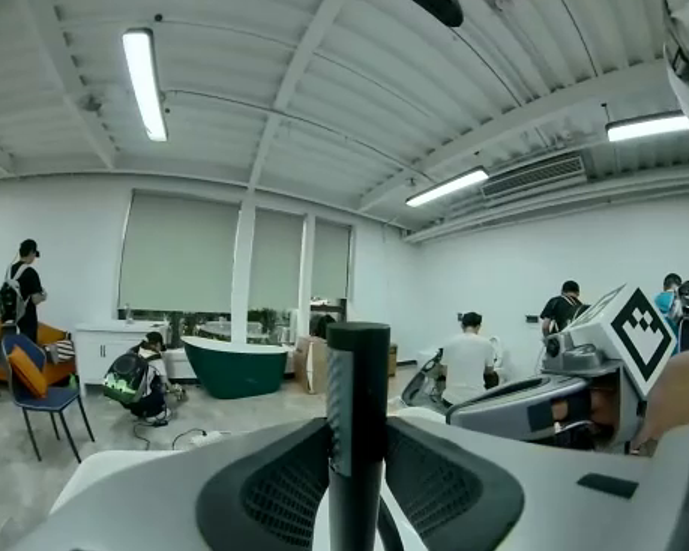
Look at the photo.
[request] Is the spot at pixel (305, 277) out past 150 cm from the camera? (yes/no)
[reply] Yes.
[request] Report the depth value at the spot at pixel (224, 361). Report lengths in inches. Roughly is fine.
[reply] Close to 79 in.
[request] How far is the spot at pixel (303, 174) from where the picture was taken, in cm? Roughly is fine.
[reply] The depth is 297 cm.
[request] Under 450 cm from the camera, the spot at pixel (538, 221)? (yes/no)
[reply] Yes.
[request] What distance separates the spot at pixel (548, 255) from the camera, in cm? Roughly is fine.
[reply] That's 233 cm.
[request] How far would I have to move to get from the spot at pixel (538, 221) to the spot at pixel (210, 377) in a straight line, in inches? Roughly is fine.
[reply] Around 173 in, point to point.
